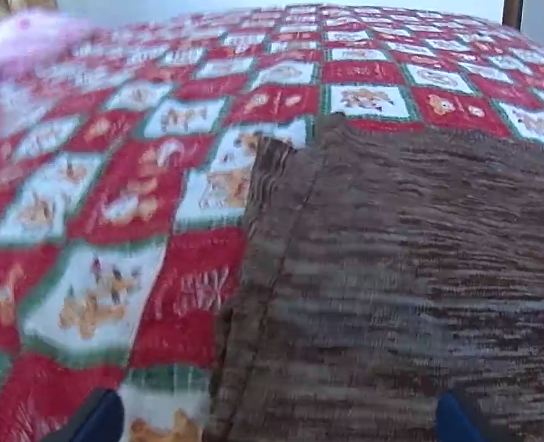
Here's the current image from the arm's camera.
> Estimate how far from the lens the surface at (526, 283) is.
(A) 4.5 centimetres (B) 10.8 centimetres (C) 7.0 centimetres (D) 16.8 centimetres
D
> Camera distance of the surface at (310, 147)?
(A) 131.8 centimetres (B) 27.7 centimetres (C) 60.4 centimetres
B
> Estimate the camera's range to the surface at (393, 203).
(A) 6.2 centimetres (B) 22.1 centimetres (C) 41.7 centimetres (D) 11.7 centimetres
B
